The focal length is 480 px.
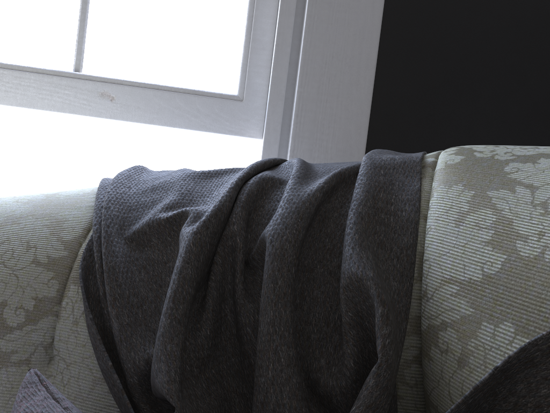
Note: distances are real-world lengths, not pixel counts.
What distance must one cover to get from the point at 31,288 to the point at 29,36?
0.86 metres

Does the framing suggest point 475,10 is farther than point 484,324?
Yes

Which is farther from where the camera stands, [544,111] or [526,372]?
[544,111]

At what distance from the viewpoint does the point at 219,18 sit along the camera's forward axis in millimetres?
1186

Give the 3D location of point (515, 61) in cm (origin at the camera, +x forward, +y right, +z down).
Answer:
(127, 64, -41)

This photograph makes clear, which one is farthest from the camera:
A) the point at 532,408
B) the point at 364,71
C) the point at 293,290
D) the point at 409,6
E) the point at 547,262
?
the point at 409,6

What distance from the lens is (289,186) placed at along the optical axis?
0.53 meters

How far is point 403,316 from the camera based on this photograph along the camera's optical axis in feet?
1.44

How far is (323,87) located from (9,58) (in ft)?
2.50

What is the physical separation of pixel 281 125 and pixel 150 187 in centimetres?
55

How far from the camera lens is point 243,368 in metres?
0.48

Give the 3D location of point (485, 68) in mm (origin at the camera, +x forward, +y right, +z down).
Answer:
(1270, 561, -393)

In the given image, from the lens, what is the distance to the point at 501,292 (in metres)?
0.38

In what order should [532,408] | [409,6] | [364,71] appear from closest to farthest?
[532,408]
[364,71]
[409,6]

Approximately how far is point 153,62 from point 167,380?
95cm

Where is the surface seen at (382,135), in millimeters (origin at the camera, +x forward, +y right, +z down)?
(1258, 284, -213)

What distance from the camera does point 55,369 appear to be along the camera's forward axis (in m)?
0.52

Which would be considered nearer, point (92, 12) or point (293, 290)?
point (293, 290)

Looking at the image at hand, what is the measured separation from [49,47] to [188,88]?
0.35m

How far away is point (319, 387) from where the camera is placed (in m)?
0.44

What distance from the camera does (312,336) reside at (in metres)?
0.46

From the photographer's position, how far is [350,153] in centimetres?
111

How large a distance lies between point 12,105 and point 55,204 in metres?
0.63
